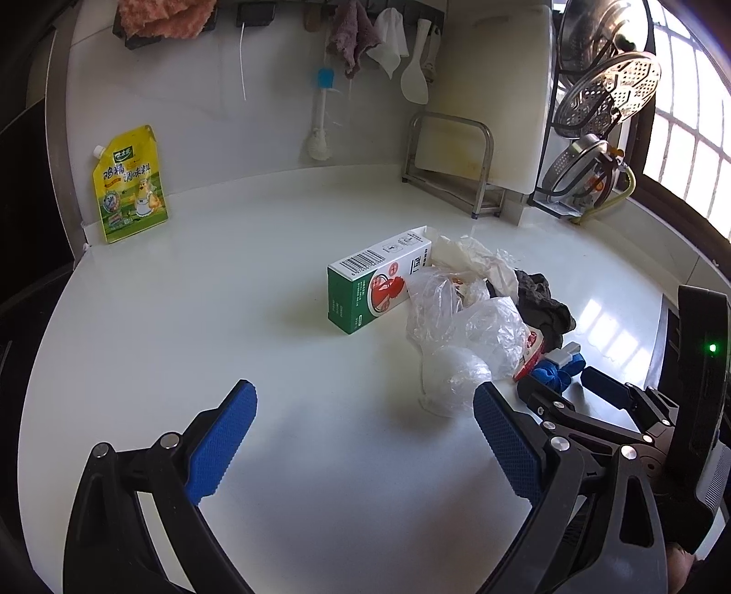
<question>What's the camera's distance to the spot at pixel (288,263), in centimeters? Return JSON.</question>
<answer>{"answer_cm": 29}</answer>
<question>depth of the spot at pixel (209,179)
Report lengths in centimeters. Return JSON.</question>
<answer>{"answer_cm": 39}</answer>
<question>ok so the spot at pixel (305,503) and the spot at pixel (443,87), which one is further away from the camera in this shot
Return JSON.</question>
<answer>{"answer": "spot at pixel (443,87)"}</answer>
